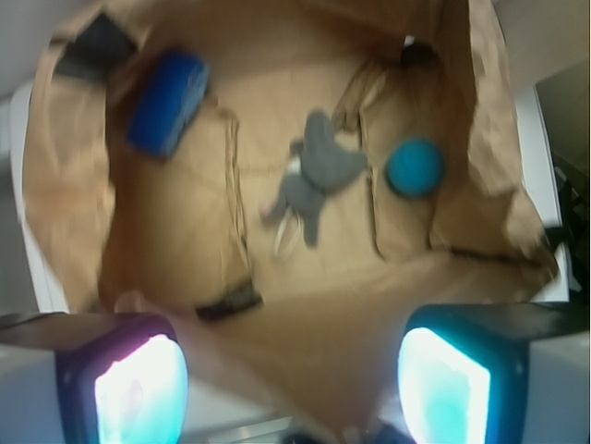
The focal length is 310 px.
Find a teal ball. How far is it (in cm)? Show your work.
Pixel: (415, 166)
Edge pixels: (414, 140), (414, 197)
Size in the image = 197 - 140 = 57 px
Physical size: about 4.2 cm
Depth = focal length * physical size / size in the image = 310 * 4.2 / 57 = 22.8 cm
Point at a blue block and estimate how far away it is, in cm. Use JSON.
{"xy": [167, 103], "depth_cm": 20.1}
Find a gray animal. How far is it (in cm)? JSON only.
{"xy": [316, 177], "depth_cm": 20.4}
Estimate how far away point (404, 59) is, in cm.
23.0
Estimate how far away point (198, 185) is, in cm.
23.2
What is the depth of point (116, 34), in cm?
13.9
